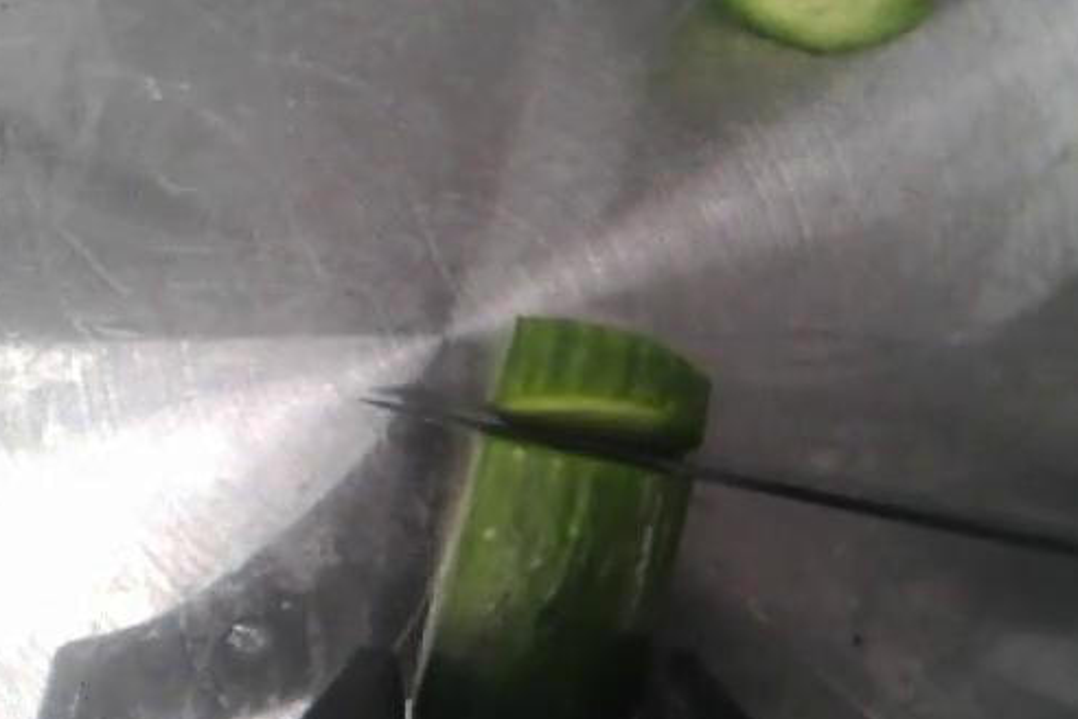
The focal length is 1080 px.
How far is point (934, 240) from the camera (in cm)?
13.3
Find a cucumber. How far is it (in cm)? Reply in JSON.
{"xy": [827, 7], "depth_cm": 12.2}
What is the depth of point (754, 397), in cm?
13.3
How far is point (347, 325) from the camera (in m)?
0.130
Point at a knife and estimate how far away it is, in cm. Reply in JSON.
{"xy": [413, 402], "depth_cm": 13.1}
